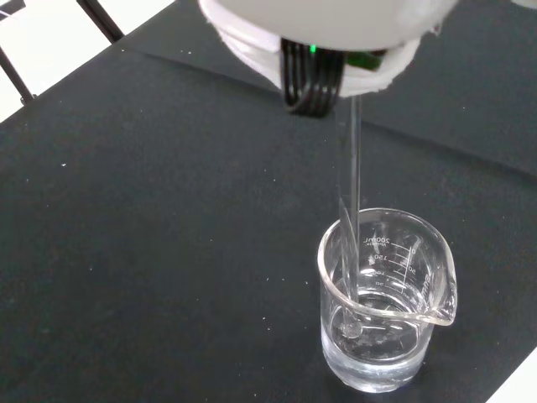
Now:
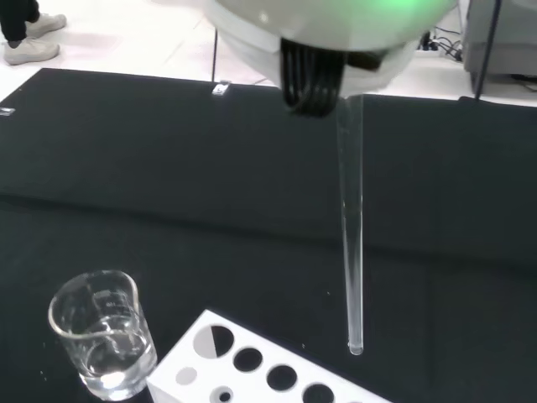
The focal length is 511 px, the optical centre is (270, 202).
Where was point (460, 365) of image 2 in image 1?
out of view
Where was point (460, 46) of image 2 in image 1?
out of view
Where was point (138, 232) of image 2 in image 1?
[389, 158]
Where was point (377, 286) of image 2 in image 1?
out of view
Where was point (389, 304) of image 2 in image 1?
out of view
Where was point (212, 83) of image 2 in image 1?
out of view
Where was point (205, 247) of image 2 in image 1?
[485, 197]
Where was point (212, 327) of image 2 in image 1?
out of view
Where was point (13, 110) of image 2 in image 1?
out of view
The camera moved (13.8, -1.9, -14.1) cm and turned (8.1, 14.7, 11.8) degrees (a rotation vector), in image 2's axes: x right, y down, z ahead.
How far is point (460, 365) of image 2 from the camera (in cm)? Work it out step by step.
Same point in image 1: out of view, so can't triangulate
Estimated depth: about 46.2 cm
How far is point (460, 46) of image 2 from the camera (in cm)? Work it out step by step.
Same point in image 1: out of view, so can't triangulate
Estimated depth: about 262.6 cm
